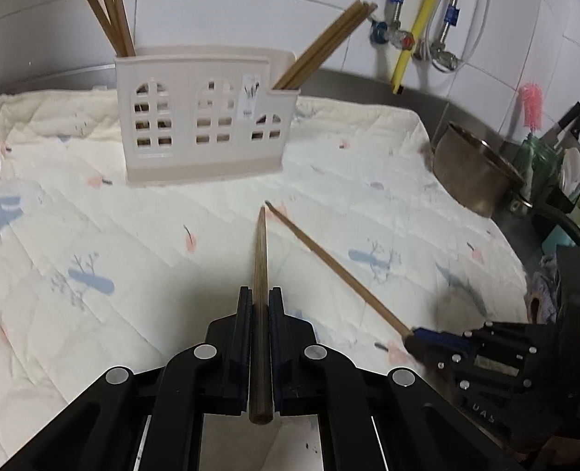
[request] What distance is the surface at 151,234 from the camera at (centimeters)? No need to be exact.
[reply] Approx. 24 centimeters
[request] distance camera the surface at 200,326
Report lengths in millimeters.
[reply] Approx. 189 millimeters
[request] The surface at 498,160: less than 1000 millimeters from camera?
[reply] Yes
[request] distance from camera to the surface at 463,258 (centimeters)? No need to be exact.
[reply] Approx. 31 centimeters
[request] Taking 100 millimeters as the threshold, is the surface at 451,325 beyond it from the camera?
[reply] Yes
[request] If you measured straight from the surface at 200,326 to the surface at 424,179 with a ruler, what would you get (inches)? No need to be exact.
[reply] Approx. 16 inches
